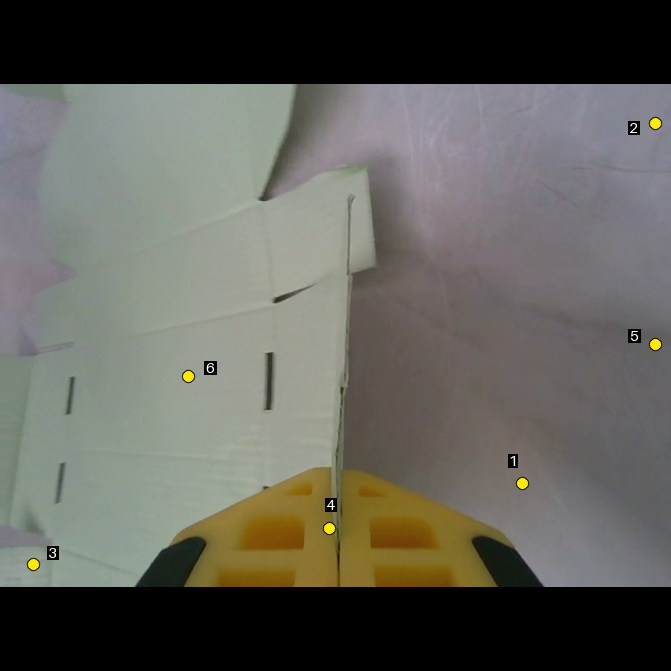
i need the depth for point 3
22.8 cm
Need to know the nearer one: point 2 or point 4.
point 4
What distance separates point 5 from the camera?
9.7 cm
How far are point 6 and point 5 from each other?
15.7 cm
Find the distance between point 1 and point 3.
26.4 cm
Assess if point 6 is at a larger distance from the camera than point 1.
yep
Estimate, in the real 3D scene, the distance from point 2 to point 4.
11.6 cm
